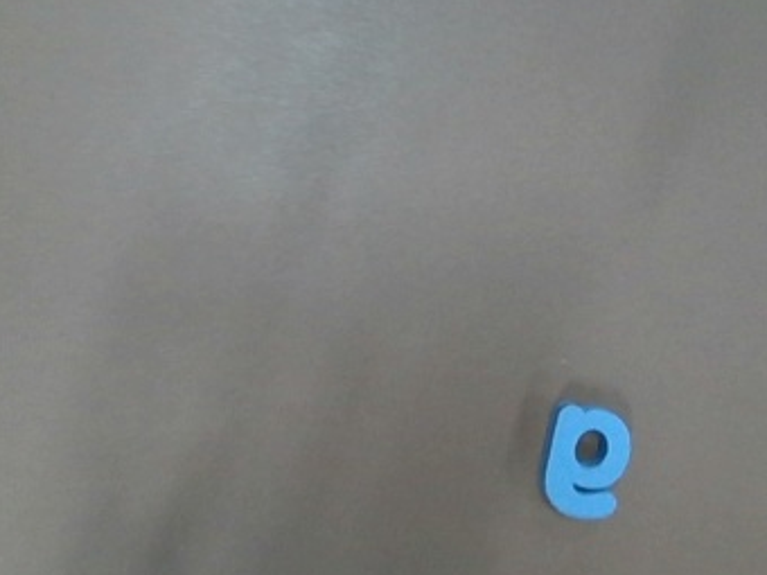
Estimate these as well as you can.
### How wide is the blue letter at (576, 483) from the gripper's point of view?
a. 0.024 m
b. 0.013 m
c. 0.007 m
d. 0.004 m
a.

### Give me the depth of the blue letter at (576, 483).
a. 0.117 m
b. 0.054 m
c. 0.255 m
c.

